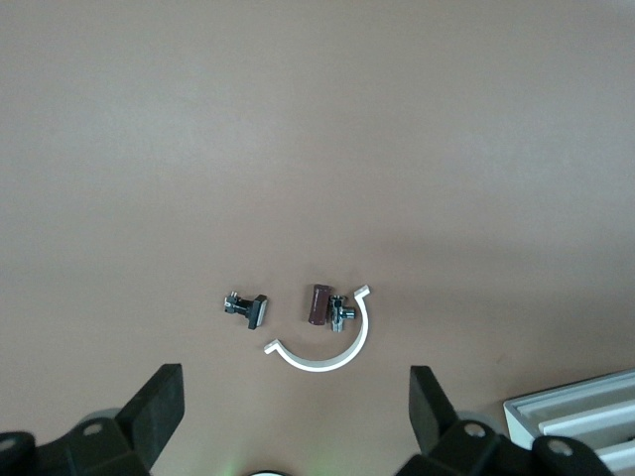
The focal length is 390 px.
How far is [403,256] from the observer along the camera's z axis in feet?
2.051

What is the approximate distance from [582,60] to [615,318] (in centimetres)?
43.1

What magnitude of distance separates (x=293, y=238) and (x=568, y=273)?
0.464 meters

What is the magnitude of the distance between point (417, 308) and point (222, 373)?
34.5cm

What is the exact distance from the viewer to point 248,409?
0.662 m

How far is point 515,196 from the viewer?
0.615 meters

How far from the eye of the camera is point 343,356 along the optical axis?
639mm

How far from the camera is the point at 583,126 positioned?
60.0 cm

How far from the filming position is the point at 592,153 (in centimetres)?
60.7

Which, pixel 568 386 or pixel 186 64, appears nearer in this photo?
pixel 186 64

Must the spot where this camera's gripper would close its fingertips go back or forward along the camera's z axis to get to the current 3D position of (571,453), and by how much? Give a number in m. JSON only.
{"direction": "back", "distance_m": 0.071}

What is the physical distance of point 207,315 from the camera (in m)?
0.632

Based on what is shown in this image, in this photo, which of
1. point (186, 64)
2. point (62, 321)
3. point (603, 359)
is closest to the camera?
point (186, 64)

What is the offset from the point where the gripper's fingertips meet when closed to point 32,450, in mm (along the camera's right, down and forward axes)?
(-66, -7, -64)

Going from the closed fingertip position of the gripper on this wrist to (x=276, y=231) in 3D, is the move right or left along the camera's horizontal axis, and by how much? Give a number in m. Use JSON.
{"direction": "left", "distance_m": 0.060}

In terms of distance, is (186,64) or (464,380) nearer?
(186,64)

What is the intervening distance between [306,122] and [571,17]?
0.428 metres

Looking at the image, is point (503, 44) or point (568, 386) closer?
point (503, 44)

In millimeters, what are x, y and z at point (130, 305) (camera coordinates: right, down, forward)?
(-311, 104, 625)

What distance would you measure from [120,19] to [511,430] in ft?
2.972

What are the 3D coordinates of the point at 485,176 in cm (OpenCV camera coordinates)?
(26.2, -10.5, 60.8)

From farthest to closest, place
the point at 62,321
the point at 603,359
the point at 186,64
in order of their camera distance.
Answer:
the point at 603,359 > the point at 62,321 > the point at 186,64

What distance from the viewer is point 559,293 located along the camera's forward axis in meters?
0.646

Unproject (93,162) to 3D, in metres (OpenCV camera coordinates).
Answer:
(-0.348, -0.123, 0.586)

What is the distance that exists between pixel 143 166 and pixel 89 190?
9.4 centimetres

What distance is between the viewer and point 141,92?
572 mm

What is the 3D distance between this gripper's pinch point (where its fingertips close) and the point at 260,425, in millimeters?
574
